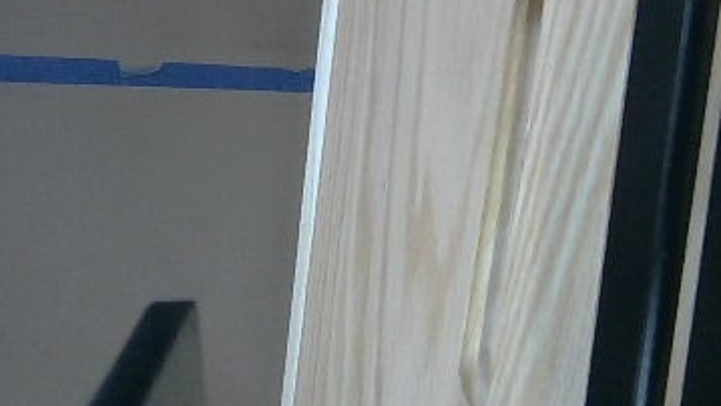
Straight-line range from the fingertips to the oblong notch near <497, 204>: 10.3 centimeters.
